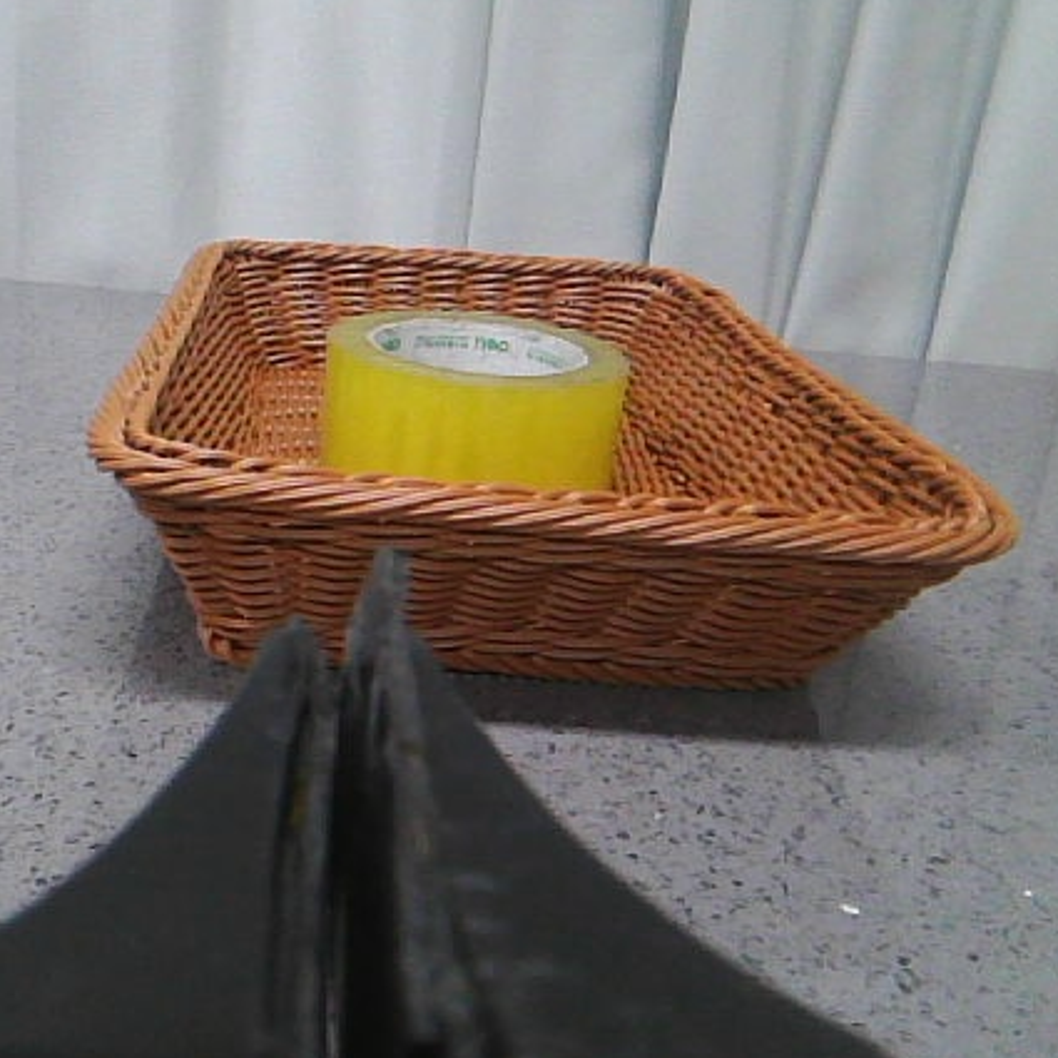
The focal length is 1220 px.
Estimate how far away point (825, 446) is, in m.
0.404
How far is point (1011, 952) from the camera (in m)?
0.256
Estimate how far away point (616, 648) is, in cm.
33.0
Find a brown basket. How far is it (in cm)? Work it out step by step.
Position in the image: (777, 519)
Endpoints: (90, 442), (992, 490)
Size in the image = √((992 - 90)² + (490 - 442)²) = 903 px
Real size ≈ 23.9 cm
Depth = focal length · real size / size in the image = 1220 · 23.9 / 903 = 32.3 cm
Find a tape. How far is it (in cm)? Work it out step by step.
Position in the image: (456, 397)
Endpoints: (326, 385), (621, 410)
Size in the image = √((621 - 326)² + (410 - 385)²) = 296 px
Real size ≈ 10.3 cm
Depth = focal length · real size / size in the image = 1220 · 10.3 / 296 = 42.5 cm
